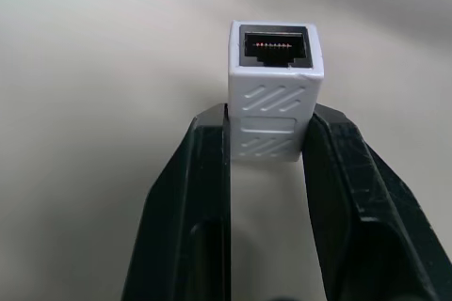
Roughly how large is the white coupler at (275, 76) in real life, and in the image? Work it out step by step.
Real size ~ 3.5 cm
Opposite edges: (275, 23), (275, 161)
Size in the image = 161 - 23 = 138 px
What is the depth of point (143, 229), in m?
0.061
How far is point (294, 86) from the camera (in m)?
0.081
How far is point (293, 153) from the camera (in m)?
0.095
